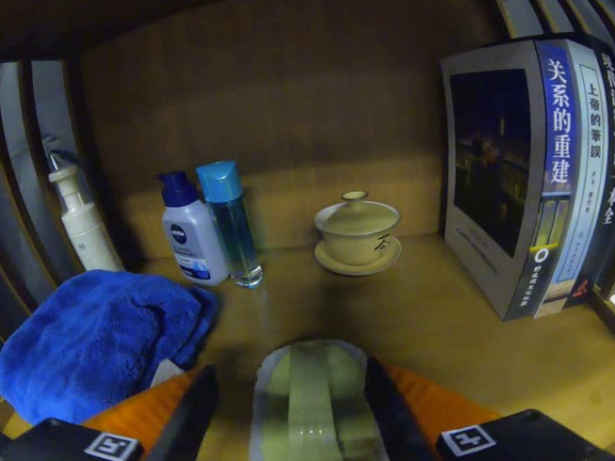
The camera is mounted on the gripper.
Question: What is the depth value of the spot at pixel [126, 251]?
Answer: The camera is 427 mm from the spot at pixel [126, 251].

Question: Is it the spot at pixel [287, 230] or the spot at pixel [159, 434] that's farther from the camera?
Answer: The spot at pixel [287, 230], I'd say.

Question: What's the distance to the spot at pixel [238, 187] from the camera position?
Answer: About 282 mm from the camera.

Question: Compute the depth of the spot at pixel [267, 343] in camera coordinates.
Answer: About 245 mm from the camera.

